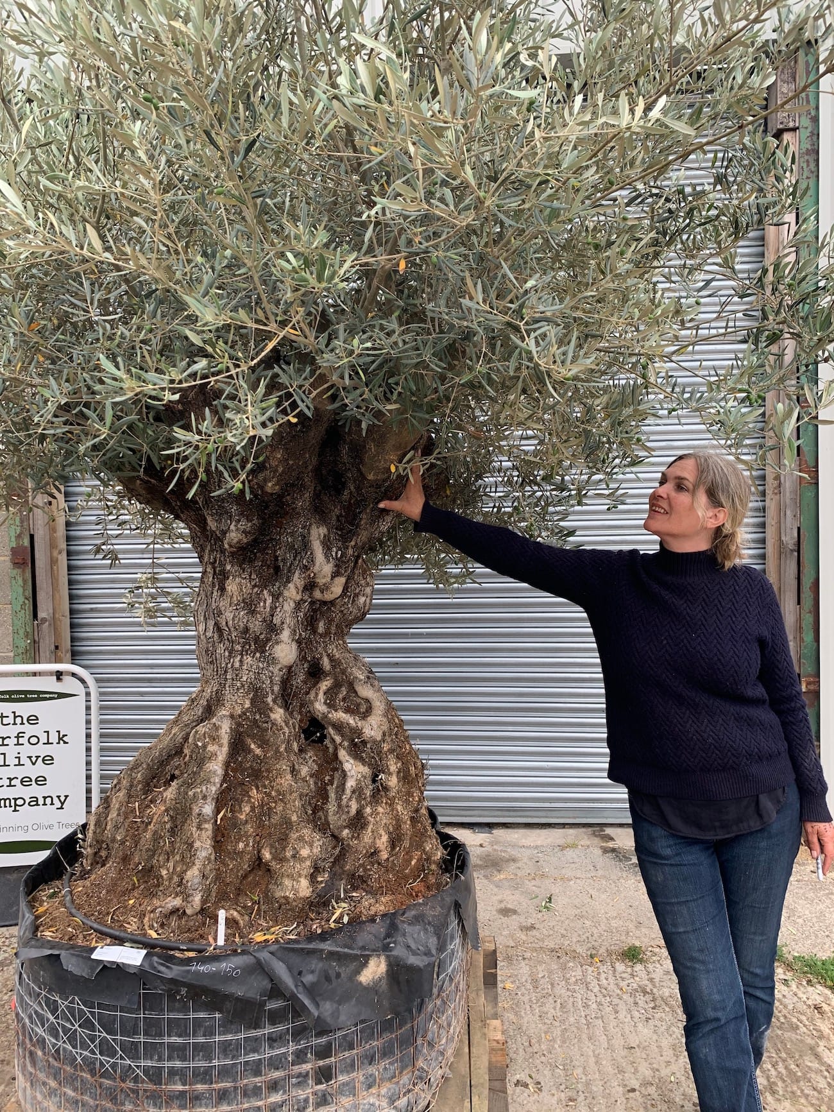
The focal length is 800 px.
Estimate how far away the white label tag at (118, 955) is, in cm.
237.7
